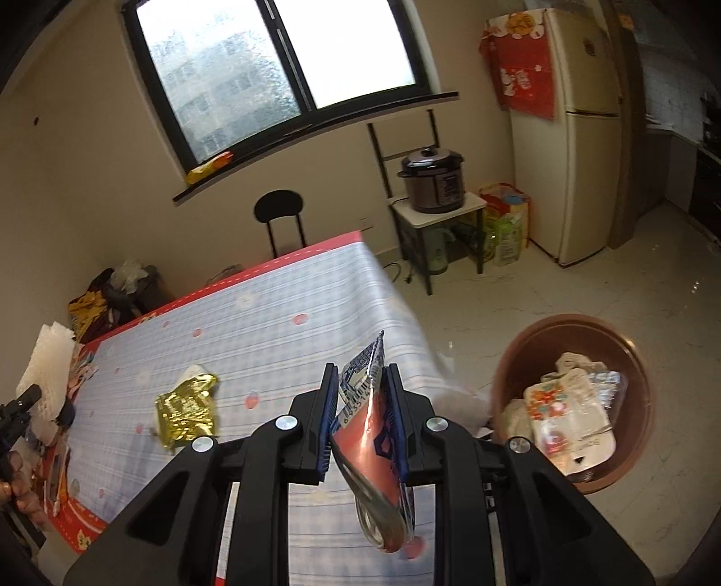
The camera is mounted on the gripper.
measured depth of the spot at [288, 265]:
24 inches.
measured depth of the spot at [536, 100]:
33 inches.
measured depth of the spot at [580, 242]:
45 inches.
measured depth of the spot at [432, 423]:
3 inches.
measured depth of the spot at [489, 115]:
47 inches.
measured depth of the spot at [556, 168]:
38 inches.
